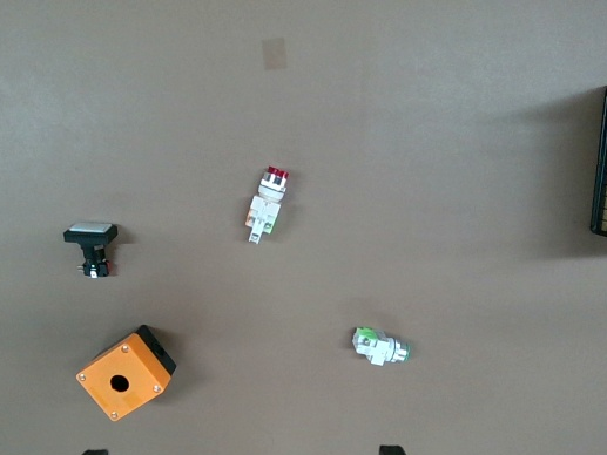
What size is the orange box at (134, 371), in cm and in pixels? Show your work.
Real size ~ 9.5 cm
Edges: (95, 401), (163, 350)
Apparent size = sqrt((163 - 95)**2 + (401 - 350)**2) = 85 px
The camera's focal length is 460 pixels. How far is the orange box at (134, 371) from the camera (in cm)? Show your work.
Depth = focal length * real size / apparent size = 460 * 9.5 / 85 = 51.4 cm
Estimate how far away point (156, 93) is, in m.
0.489
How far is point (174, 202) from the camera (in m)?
0.522
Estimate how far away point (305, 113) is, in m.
0.489
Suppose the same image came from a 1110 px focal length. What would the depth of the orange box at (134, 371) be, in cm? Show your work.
Depth = focal length * real size / apparent size = 1110 * 9.5 / 85 = 124.1 cm
